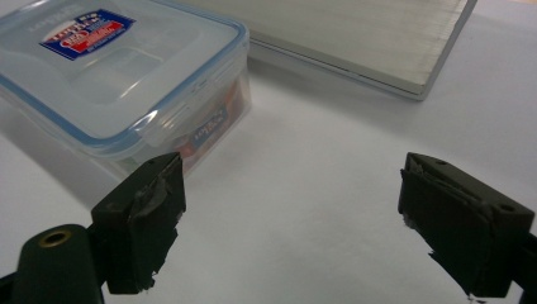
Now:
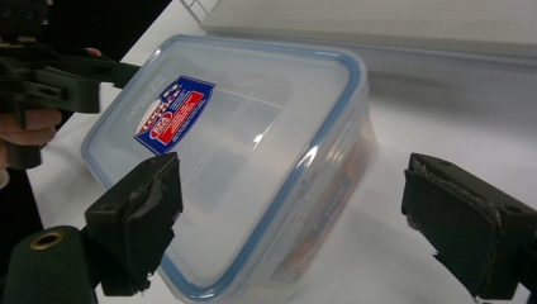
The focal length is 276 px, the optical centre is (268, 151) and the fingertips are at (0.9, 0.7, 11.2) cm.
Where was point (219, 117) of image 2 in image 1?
[135, 41]
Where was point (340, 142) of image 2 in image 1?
[223, 69]
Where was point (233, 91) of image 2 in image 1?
[150, 27]
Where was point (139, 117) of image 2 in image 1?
[47, 30]
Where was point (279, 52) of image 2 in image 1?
[191, 11]
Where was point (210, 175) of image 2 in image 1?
[121, 75]
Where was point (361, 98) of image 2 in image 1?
[243, 48]
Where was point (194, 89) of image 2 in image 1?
[114, 20]
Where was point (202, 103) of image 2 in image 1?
[121, 30]
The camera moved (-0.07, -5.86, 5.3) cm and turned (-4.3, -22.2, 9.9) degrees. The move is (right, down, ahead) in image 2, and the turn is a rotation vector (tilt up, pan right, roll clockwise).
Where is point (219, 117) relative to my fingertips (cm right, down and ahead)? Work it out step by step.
In image 1: (135, 41)
Lens distortion: small
With the camera's turn undone = (135, 41) rotated by (4.3, 22.2, -9.9) degrees = (232, 44)
Shift in y = 44 - 117 = -73 px
Pixels from centre = 44 - 151 = -107 px
Depth = (focal length · move down - pixels from centre · move ahead) / shift = (276 · (-5.86) - (-107) · 5.3) / (-73) = (-1617.36 - (-567.1)) / (-73) = -1050.26 / (-73) = 14.4 cm
Right of the camera = (x - centre x) · depth / focal length = (219 - 268) · 14.4 / 276 = -2.6 cm
Down from the camera = (y - centre y) · depth / focal length = (117 - 151) · 14.4 / 276 = -1.8 cm
Offset = (right, down, depth) - fingertips = (-2.6, -1.8, 14.4) - (0.9, 0.7, 11.2) = (-3.5, -2.5, 3.2) cm
Between the fingers? no
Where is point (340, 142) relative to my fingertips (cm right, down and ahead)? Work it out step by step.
In image 1: (223, 69)
Lens distortion: small
With the camera's turn undone = (223, 69) rotated by (4.3, 22.2, -9.9) degrees = (315, 45)
Shift in y = 45 - 142 = -97 px
Pixels from centre = 45 - 151 = -106 px
Depth = (focal length · move down - pixels from centre · move ahead) / shift = (276 · (-5.86) - (-106) · 5.3) / (-97) = (-1617.36 - (-561.8)) / (-97) = -1055.56 / (-97) = 10.9 cm
Right of the camera = (x - centre x) · depth / focal length = (340 - 268) · 10.9 / 276 = 2.8 cm
Down from the camera = (y - centre y) · depth / focal length = (142 - 151) · 10.9 / 276 = -0.4 cm
Offset = (right, down, depth) - fingertips = (2.8, -0.4, 10.9) - (0.9, 0.7, 11.2) = (1.9, -1.1, -0.3) cm
Between the fingers? maybe
